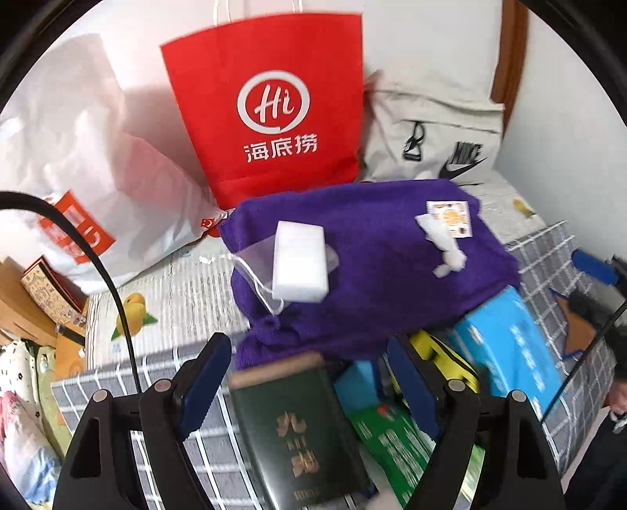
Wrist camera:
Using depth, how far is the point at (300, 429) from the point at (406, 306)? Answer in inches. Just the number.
6.8

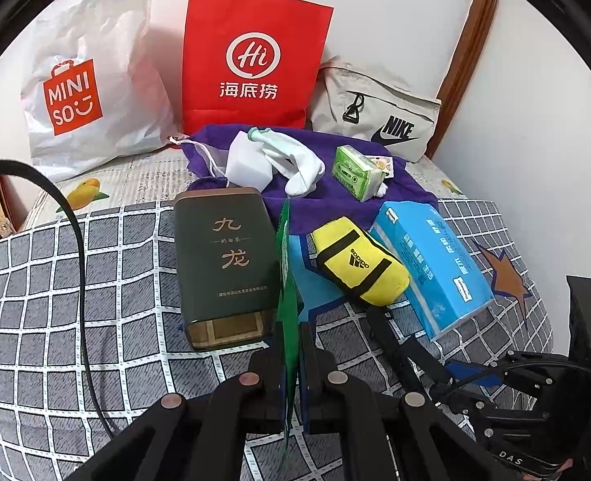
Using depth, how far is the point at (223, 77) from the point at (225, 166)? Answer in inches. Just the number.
7.4

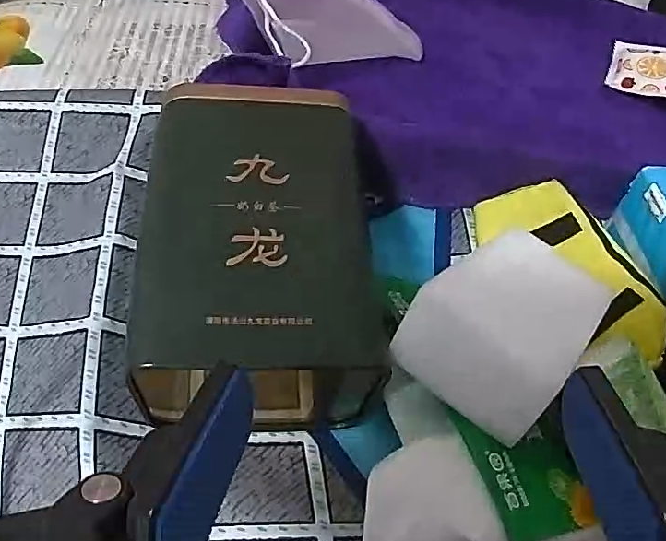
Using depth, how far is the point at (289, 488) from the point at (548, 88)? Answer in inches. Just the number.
11.3

